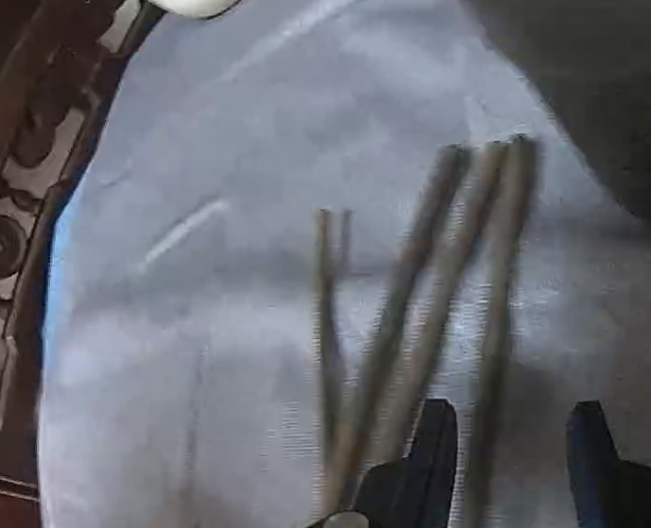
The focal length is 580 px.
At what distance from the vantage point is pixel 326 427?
19.8cm

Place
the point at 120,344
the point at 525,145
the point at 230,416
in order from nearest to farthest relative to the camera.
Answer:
1. the point at 525,145
2. the point at 230,416
3. the point at 120,344

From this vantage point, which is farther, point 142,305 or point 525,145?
point 142,305

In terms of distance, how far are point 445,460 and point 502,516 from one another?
0.174 ft

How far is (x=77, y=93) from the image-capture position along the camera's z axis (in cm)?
57.5

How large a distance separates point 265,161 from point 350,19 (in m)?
0.089

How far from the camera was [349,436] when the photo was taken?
0.187 m

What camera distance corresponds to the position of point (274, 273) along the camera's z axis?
0.251 metres

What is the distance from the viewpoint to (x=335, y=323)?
8.35 inches

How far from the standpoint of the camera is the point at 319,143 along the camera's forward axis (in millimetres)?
264

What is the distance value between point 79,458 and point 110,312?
0.098 m

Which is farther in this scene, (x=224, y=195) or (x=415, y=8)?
(x=224, y=195)

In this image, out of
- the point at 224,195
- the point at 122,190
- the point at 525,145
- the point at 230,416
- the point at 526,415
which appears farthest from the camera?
the point at 122,190

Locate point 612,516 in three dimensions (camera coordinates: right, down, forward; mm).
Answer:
(41, 39, 73)

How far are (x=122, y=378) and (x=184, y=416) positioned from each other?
82 mm

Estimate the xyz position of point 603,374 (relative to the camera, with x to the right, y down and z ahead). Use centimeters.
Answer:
(7.0, 2.9, 13.4)

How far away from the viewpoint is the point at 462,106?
207 millimetres

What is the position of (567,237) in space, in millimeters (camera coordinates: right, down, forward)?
(69, -8, 156)

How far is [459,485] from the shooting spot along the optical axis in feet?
0.504

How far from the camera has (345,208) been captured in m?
0.233

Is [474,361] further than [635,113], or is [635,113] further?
[474,361]

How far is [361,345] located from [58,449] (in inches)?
11.80

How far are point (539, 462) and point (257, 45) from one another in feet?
1.045
